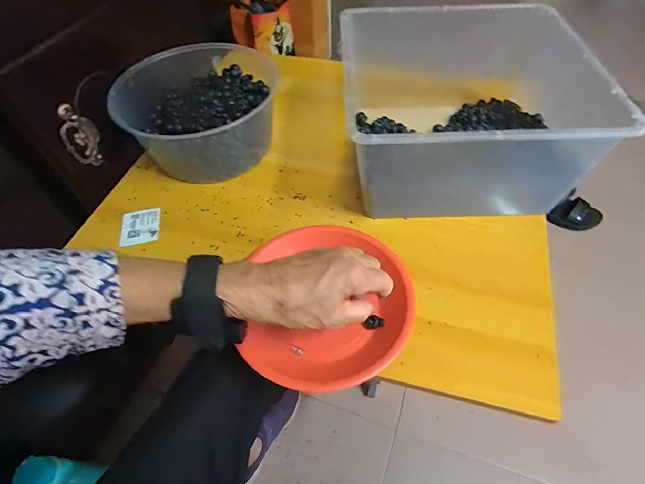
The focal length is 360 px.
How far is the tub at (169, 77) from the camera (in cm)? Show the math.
Opposite edges: (106, 108), (273, 108)
Actual span ≈ 26.1 cm
Span in pixels = 273 − 106 = 167 px
Depth = focal length × actual span / span in pixels = 360 × 26.1 / 167 = 56.3 cm
